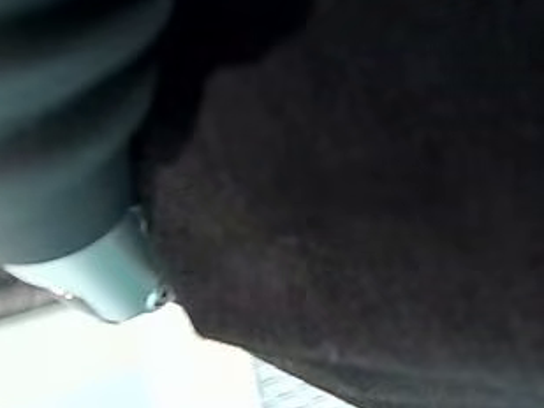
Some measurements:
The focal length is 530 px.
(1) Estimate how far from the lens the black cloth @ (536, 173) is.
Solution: About 72 millimeters.
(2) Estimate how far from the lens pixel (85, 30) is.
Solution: About 70 millimeters.
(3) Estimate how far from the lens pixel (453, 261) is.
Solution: About 80 millimeters.
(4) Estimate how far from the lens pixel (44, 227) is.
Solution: About 91 millimeters.
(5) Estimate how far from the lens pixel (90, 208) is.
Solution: About 91 millimeters.
